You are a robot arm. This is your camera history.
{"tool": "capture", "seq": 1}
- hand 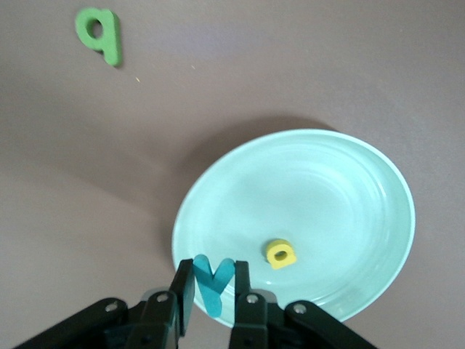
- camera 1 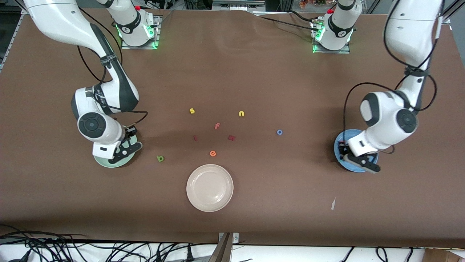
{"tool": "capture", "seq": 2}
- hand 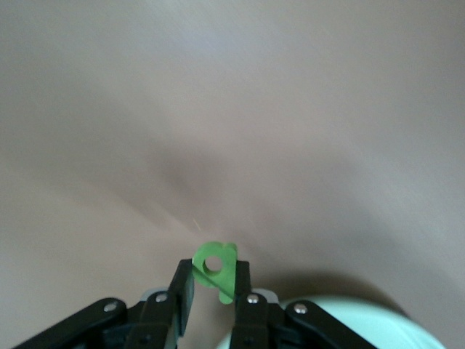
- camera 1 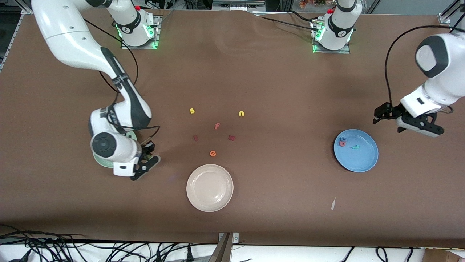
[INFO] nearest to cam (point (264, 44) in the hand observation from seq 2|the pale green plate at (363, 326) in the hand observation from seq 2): point (264, 44) in the hand observation from seq 2
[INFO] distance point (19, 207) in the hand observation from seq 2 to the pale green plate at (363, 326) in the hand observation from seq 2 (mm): 275
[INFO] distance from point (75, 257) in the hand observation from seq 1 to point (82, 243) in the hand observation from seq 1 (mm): 17
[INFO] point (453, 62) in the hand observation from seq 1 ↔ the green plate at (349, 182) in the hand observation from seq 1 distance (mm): 115
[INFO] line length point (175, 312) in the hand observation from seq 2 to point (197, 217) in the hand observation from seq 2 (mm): 94
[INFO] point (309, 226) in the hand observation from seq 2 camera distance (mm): 201
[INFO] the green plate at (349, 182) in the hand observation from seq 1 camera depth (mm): 230
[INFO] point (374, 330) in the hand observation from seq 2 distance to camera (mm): 209
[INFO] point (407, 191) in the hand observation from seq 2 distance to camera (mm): 190
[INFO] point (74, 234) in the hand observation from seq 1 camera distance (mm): 238
